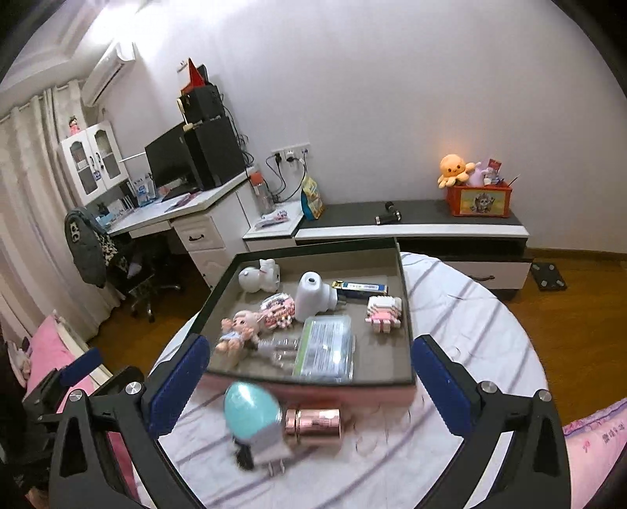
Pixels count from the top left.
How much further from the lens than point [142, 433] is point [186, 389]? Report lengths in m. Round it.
0.04
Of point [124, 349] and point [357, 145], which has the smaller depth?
point [357, 145]
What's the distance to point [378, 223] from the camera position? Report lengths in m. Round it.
1.08
